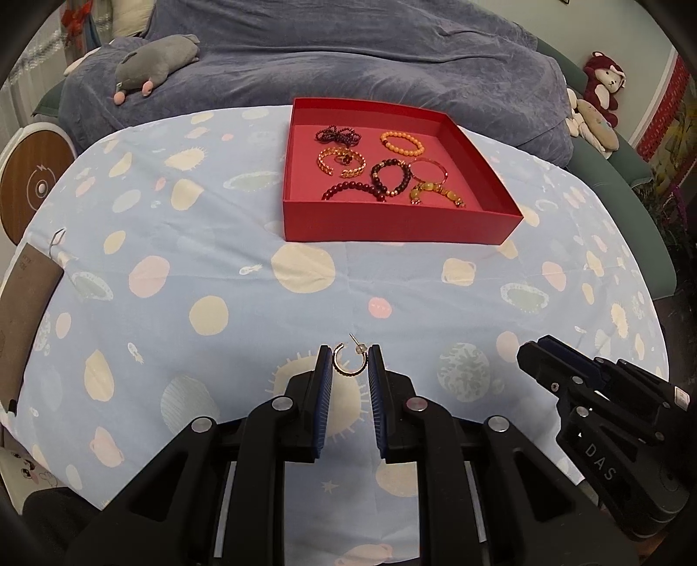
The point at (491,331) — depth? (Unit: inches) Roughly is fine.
8 in
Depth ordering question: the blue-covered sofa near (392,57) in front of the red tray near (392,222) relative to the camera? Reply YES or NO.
NO
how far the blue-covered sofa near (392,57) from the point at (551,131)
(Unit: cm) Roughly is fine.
77 cm
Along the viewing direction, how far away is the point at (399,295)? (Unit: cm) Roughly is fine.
22 cm
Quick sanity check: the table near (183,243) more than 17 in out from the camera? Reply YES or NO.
NO
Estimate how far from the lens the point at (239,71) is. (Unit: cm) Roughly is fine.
64 cm
